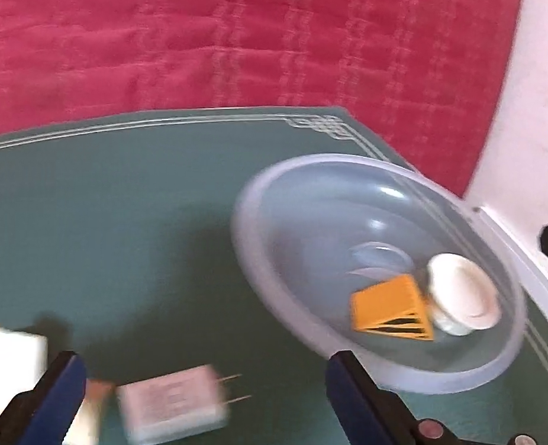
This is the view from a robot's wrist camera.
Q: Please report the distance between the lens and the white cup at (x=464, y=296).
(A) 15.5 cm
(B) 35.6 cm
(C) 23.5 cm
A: (C)
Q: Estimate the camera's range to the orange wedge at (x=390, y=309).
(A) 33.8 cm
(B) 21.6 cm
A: (B)
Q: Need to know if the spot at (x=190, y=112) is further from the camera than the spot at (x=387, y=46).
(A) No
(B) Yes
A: (A)
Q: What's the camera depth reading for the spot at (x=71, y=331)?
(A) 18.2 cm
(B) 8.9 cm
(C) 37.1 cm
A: (A)
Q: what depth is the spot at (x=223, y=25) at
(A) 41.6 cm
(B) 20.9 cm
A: (A)
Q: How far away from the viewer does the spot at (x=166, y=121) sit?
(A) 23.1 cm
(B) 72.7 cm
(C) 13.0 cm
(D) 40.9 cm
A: (D)
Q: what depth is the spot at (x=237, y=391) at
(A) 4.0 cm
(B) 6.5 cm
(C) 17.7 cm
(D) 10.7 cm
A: (C)
